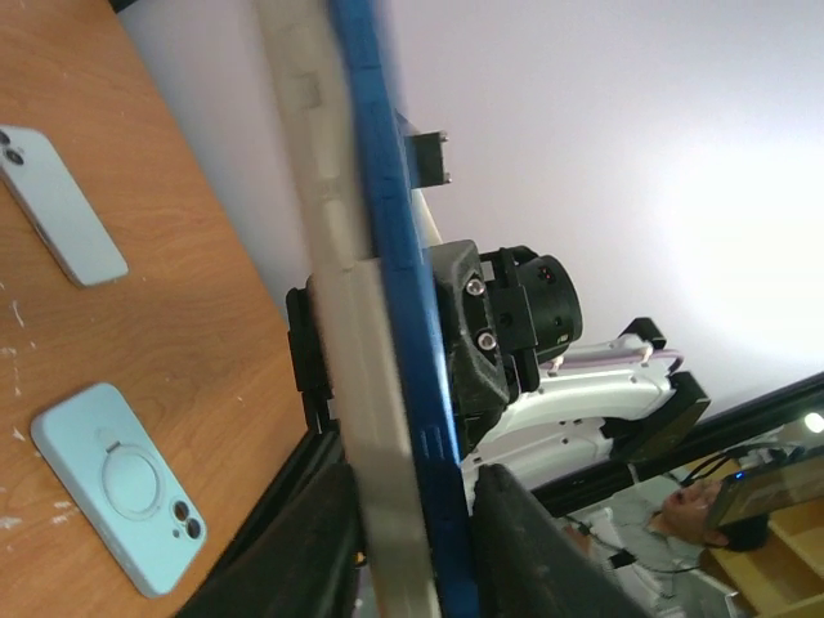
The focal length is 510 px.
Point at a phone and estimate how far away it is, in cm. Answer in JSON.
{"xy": [93, 440], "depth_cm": 34.8}
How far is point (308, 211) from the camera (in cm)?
8.0
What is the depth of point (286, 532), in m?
0.07
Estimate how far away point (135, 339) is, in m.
0.45
